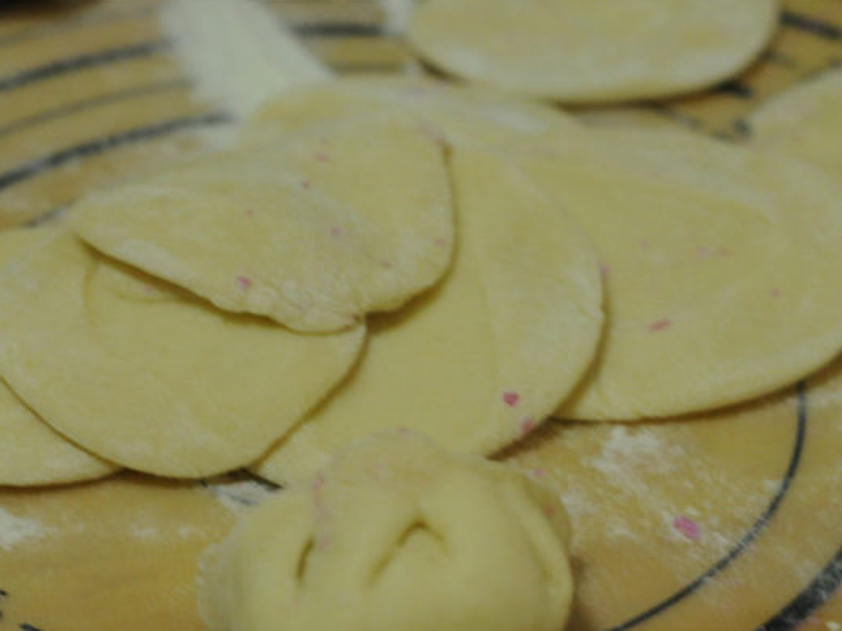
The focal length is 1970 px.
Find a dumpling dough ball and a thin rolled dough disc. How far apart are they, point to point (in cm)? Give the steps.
Dumpling dough ball: at (393, 578), depth ≈ 24.8 cm
Thin rolled dough disc: at (148, 363), depth ≈ 28.8 cm
Difference in the image plane ≈ 4.7 cm
Depth difference = 28.8 - 24.8 = 4.0 cm
Total distance = sqrt(difference in the image plane^2 + depth difference^2) = sqrt(4.7^2 + 4.0^2) = 6.2 cm
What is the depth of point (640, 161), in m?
0.332
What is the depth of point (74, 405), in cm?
28.2
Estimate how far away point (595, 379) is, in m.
0.302
